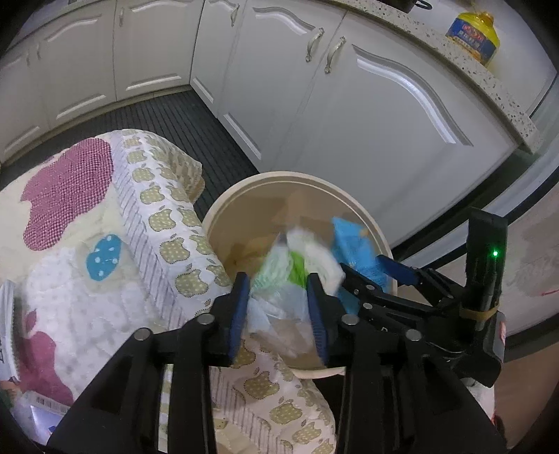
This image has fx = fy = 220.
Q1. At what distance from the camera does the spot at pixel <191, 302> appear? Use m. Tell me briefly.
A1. It's 0.122 m away.

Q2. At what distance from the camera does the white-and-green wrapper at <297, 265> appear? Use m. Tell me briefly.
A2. It's 0.132 m away.

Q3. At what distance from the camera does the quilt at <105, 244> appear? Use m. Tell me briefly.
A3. It's 0.119 m away.

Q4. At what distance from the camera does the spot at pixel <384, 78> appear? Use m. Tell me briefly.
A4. It's 0.315 m away.

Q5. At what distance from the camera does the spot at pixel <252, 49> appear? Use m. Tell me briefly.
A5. It's 0.543 m away.

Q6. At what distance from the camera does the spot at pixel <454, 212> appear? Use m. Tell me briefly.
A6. It's 0.324 m away.

